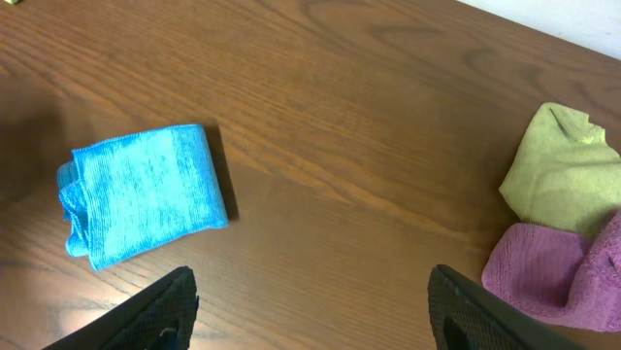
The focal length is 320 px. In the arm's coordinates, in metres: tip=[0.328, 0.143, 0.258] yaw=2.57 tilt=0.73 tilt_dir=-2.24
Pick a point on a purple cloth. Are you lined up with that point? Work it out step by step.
Purple cloth: pixel (550, 272)
Spot straight below the gripper: (288, 274)
Gap right in the image ≈ 0.294 m
Gap up in the image ≈ 0.001 m
Image right, in the arm's axes = (cos(yaw), sin(yaw)) = (cos(2.57), sin(2.57)) = (-0.841, 0.541)
Image up, in the arm's axes = (-sin(yaw), cos(yaw)) = (-0.541, -0.841)
Move = gap right × image right + gap up × image up = 0.294 × (-0.841, 0.541) + 0.001 × (-0.541, -0.841) = (-0.248, 0.158) m
Target = tip + move = (0.328, 0.143) + (-0.248, 0.158) = (0.080, 0.301) m
Length of the move = √((-0.248)² + 0.158²) = 0.294 m
Lined up (within 0.02 m)? 0.294 ≥ 0.02, so no
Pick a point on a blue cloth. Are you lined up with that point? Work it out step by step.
Blue cloth: pixel (141, 197)
Spot straight below the gripper: (288, 274)
Gap right in the image ≈ -0.153 m
Gap up in the image ≈ 0.073 m
Image right, in the arm's axes = (cos(yaw), sin(yaw)) = (cos(2.57), sin(2.57)) = (-0.841, 0.541)
Image up, in the arm's axes = (-sin(yaw), cos(yaw)) = (-0.541, -0.841)
Move = gap right × image right + gap up × image up = -0.153 × (-0.841, 0.541) + 0.073 × (-0.541, -0.841) = (0.089, -0.144) m
Target = tip + move = (0.328, 0.143) + (0.089, -0.144) = (0.417, -0.001) m
Length of the move = √(0.089² + (-0.144)²) = 0.169 m
Lined up (within 0.02 m)? 0.169 ≥ 0.02, so no
